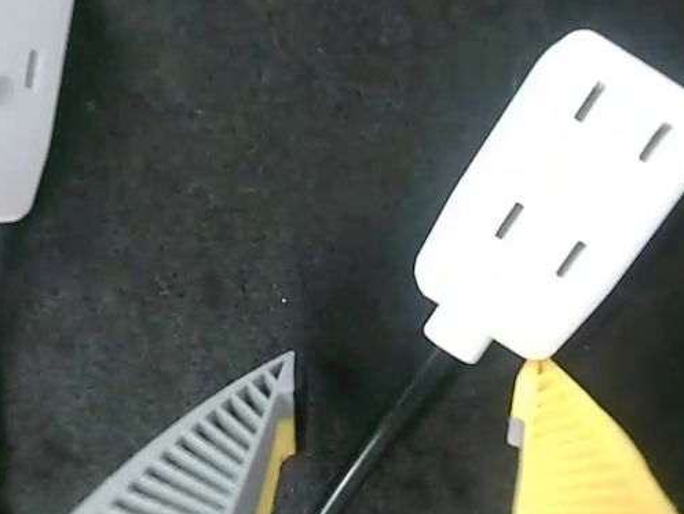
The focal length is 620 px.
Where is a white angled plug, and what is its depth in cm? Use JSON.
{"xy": [600, 142], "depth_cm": 10.0}
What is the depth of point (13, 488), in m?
0.14
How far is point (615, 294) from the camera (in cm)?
12.3
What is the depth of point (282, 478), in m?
0.14
